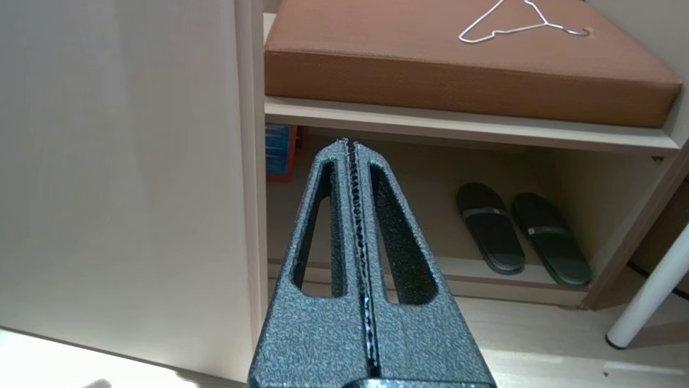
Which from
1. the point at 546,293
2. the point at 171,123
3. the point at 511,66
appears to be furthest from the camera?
the point at 546,293

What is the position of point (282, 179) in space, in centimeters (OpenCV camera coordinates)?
(-16.0, -3.7, 116.9)

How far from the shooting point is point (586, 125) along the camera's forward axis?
82.4cm

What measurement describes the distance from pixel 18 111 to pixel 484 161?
44.12 inches

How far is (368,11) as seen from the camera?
0.917 metres

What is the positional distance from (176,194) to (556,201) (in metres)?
0.955

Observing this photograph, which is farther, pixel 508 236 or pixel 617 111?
pixel 508 236

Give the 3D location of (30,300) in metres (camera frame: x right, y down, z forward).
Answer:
(-0.564, 0.191, 0.782)

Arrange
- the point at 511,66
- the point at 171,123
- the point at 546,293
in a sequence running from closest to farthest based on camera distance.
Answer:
1. the point at 171,123
2. the point at 511,66
3. the point at 546,293

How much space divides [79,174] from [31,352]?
0.488 metres

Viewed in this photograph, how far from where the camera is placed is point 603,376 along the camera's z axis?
0.946 meters

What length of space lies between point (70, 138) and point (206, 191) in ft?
0.584

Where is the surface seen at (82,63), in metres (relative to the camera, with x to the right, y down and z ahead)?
(-0.280, -0.139, 0.465)

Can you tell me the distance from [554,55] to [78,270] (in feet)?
2.841

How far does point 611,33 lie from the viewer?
932mm

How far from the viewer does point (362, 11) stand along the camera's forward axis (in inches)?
35.98

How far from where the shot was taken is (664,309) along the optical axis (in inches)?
42.97

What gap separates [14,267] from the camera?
72.8 centimetres

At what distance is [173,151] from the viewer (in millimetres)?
523

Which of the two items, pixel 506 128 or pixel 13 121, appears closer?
pixel 13 121

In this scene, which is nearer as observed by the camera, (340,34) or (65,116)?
(65,116)

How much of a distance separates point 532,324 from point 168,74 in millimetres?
903

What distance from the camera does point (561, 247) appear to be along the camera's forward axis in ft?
3.435
